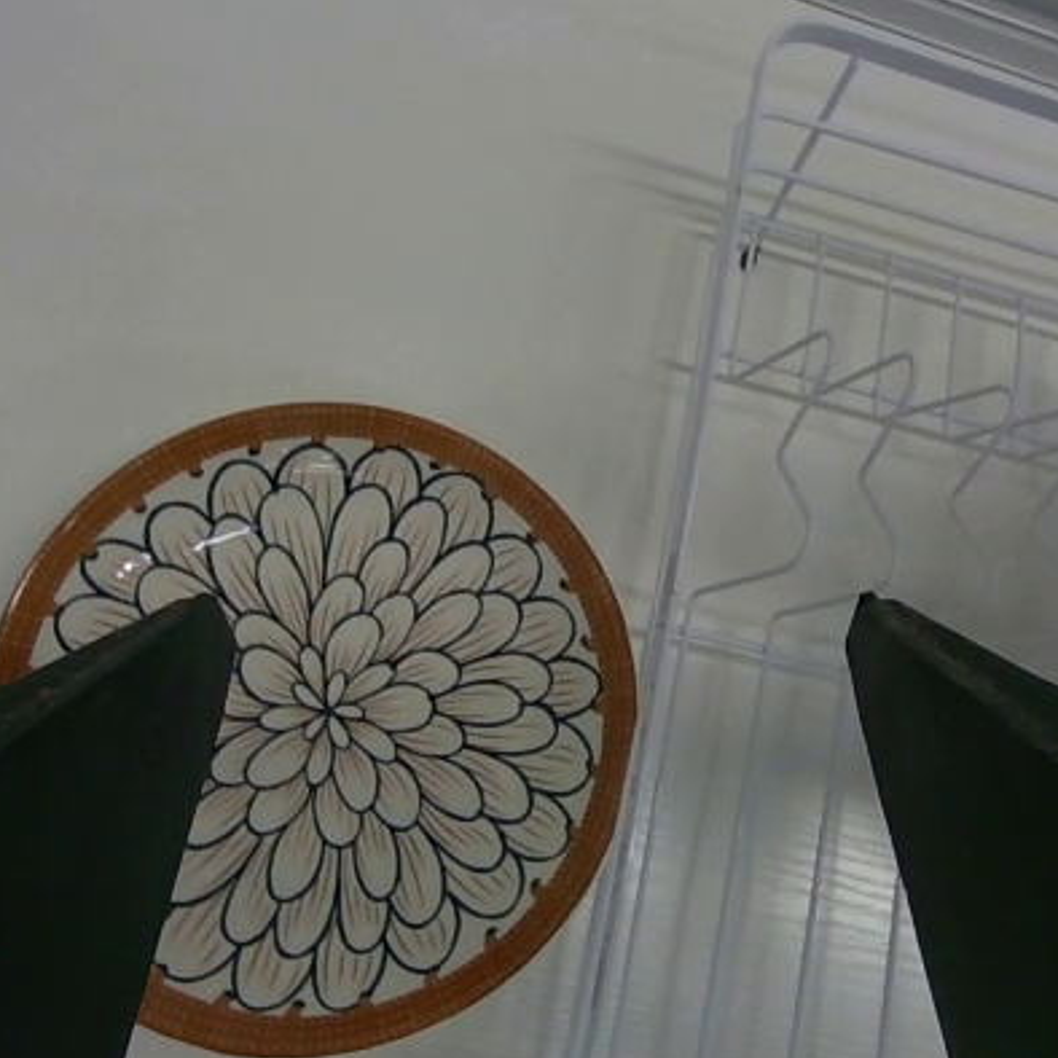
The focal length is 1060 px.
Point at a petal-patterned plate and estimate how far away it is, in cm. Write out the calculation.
Pixel: (412, 798)
Endpoints: (203, 427), (468, 1003)
Span in pixels = sqrt((468 - 203)^2 + (1003 - 427)^2) = 634 px
Physical span ≈ 20.5 cm
Depth = focal length * physical span / span in pixels = 1060 * 20.5 / 634 = 34.3 cm
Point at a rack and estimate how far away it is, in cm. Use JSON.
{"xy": [1043, 382], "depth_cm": 46.2}
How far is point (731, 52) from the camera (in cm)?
48.1
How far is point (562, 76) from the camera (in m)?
0.461
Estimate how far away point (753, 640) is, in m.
0.404
